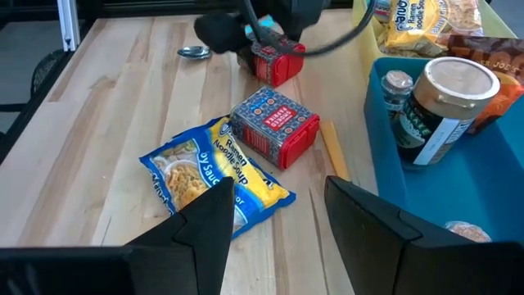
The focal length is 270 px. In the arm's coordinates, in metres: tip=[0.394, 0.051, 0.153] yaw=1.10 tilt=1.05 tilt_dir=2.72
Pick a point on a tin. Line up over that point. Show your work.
Tin: at (274, 61)
Where the gripper would land: (285, 285)
Offset right in the picture ≈ -0.001 m
Offset up in the picture ≈ 0.263 m
Picture right, in the arm's axes = (cos(yaw), sin(yaw)) = (cos(1.10), sin(1.10)) = (0.454, 0.891)
Picture up, in the arm's axes = (-sin(yaw), cos(yaw)) = (-0.891, 0.454)
Move = offset right × picture right + offset up × picture up = -0.001 × (0.454, 0.891) + 0.263 × (-0.891, 0.454) = (-0.235, 0.119) m
New position = tip + move = (0.394, 0.051) + (-0.235, 0.119) = (0.159, 0.170) m
Length of the move = √((-0.235)² + 0.119²) = 0.263 m
Lined up before moving (within 0.02 m)? 0.263 ≥ 0.02, so no
